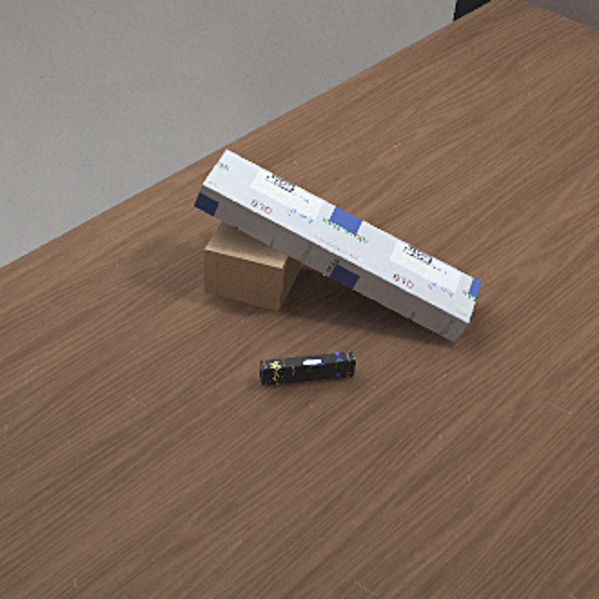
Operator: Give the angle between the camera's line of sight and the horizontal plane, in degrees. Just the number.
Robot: 42
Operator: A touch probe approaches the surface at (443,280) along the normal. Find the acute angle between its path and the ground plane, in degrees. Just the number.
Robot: 72
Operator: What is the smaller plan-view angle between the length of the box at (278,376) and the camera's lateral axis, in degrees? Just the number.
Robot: 12
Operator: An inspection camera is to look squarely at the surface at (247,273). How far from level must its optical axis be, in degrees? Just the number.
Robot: 0
